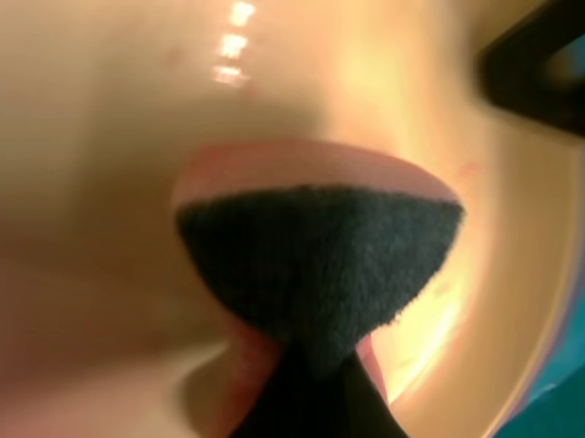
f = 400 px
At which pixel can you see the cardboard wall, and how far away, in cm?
I don't see the cardboard wall anywhere in the frame.
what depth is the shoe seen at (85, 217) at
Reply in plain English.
There isn't a shoe in this view.
What is the direct line distance between the surface at (101, 41) and the surface at (216, 32)? Reply in plain English.
Just about 2.3 cm.
Do you have the pink sponge in sight? Reply YES or NO.
YES
What is the distance between the camera and the surface at (276, 246)? Reply in plain English.
Approximately 7.3 cm.
